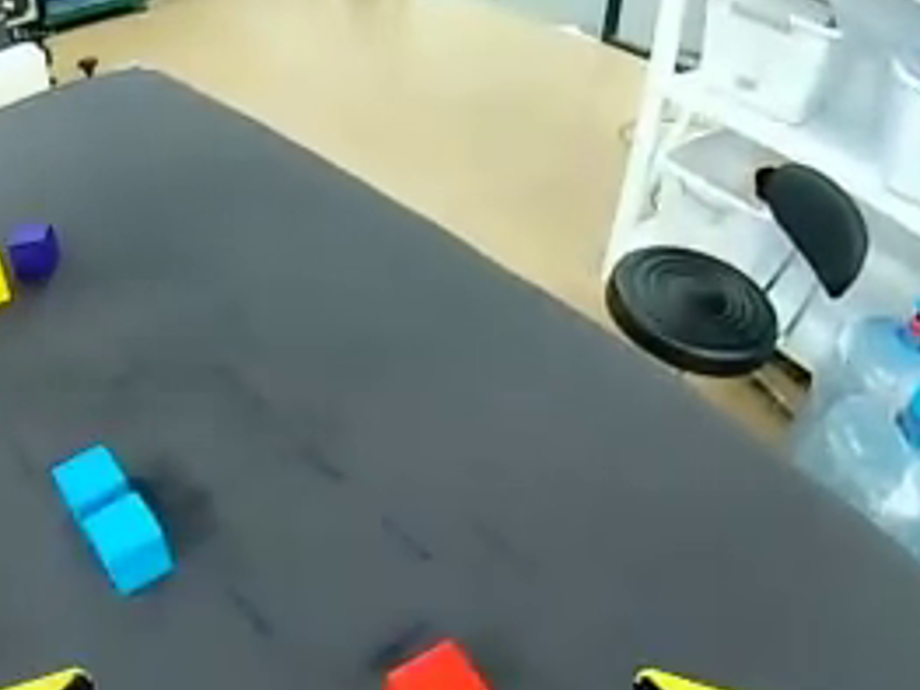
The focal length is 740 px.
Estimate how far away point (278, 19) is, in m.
3.121
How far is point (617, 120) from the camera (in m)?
2.461
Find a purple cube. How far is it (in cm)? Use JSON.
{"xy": [36, 253], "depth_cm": 49.0}
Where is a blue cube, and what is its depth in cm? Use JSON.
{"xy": [124, 534], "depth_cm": 32.2}
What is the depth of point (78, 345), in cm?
45.4
